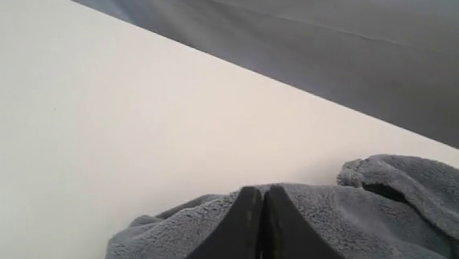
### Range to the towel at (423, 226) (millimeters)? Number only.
286

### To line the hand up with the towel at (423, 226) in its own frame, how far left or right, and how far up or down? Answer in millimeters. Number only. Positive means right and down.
119, 94

